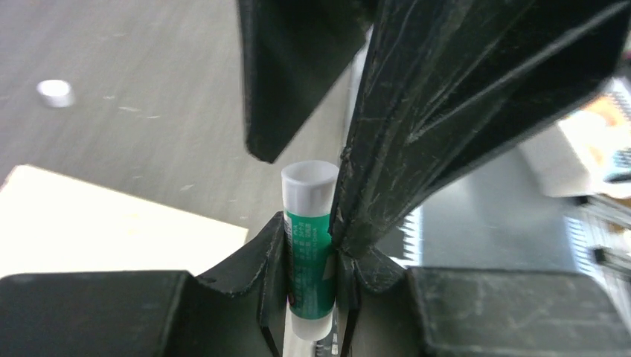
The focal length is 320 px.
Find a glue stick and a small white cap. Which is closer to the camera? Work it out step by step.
Glue stick: pixel (309, 176), depth ~ 10.2 cm
Small white cap: pixel (56, 89), depth ~ 32.2 cm
Comparison: 10.2 < 32.2
Answer: glue stick
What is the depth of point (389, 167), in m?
0.069
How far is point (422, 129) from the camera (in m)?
0.068
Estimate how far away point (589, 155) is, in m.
0.525
